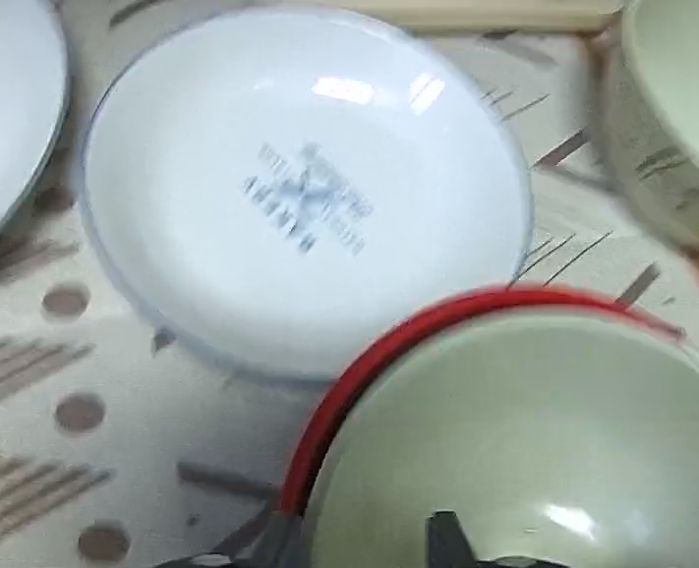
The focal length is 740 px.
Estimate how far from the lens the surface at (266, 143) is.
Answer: 0.300 m.
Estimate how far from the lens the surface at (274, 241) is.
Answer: 0.282 m.
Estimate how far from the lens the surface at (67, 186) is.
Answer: 0.276 m.
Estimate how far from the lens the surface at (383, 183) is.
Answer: 0.304 m.
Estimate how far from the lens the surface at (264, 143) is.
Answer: 0.299 m.
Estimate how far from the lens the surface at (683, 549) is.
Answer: 0.189 m.
